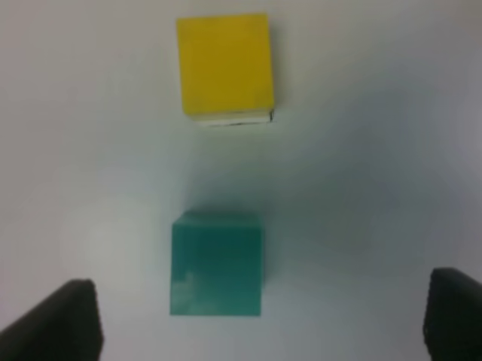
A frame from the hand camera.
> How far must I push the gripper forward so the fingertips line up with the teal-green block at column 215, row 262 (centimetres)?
roughly 6.7 cm
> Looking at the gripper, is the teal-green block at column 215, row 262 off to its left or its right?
left
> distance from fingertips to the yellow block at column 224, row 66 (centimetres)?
roughly 10.9 cm
